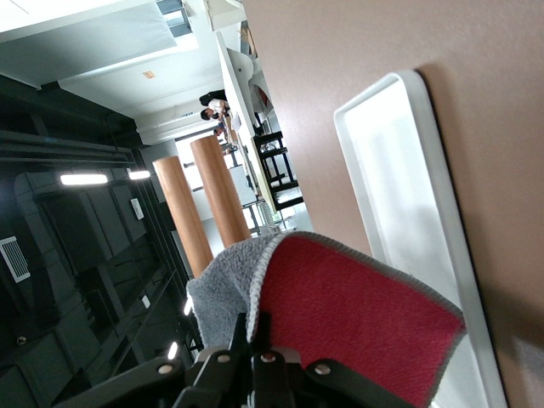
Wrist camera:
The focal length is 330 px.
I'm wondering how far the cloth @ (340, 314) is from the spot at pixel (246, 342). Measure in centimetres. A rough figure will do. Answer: Approximately 5 cm
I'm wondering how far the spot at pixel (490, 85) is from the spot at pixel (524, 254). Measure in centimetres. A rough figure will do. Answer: Approximately 6 cm
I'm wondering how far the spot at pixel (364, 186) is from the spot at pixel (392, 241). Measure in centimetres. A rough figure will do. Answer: Approximately 4 cm
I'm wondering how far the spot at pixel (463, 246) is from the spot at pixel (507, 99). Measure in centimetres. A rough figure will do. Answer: Approximately 7 cm
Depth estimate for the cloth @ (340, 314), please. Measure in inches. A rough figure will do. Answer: Approximately 6 in
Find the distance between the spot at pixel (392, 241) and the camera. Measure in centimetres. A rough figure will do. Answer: Approximately 22 cm
